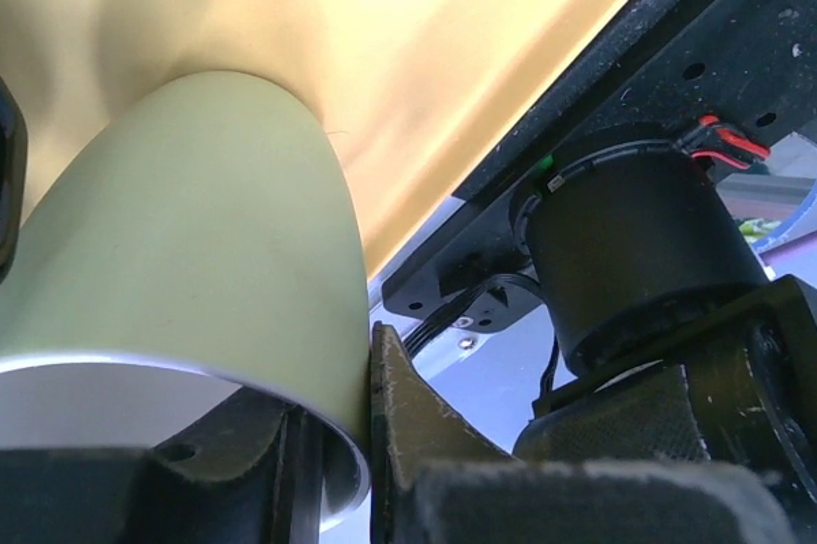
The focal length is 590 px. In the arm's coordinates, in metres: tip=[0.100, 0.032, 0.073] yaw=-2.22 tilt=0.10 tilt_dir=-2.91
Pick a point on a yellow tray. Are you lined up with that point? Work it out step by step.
Yellow tray: at (413, 11)
Where the gripper would land: (339, 148)
Error right in the image ≈ 0.022 m
Error up in the image ≈ 0.047 m
Image right, in the arm's axes = (cos(yaw), sin(yaw)) = (cos(-2.22), sin(-2.22)) = (-0.605, -0.797)
Image up, in the arm's axes = (-sin(yaw), cos(yaw)) = (0.797, -0.605)
Move = error right × image right + error up × image up = 0.022 × (-0.605, -0.797) + 0.047 × (0.797, -0.605) = (0.024, -0.046) m
Goal = tip + move = (0.100, 0.032) + (0.024, -0.046) = (0.124, -0.014) m
Length of the move = √(0.024² + (-0.046)²) = 0.052 m
Lined up (within 0.02 m)? 0.052 ≥ 0.02, so no
